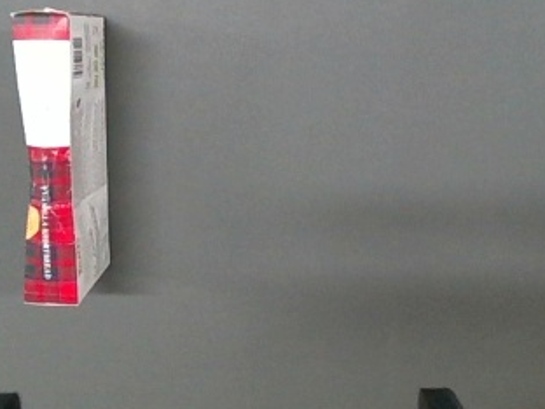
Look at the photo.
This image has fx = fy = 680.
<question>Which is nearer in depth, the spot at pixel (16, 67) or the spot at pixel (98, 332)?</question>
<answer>the spot at pixel (16, 67)</answer>
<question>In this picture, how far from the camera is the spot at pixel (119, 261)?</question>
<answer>about 570mm</answer>
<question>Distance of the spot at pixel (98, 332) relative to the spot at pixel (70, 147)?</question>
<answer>about 204mm</answer>
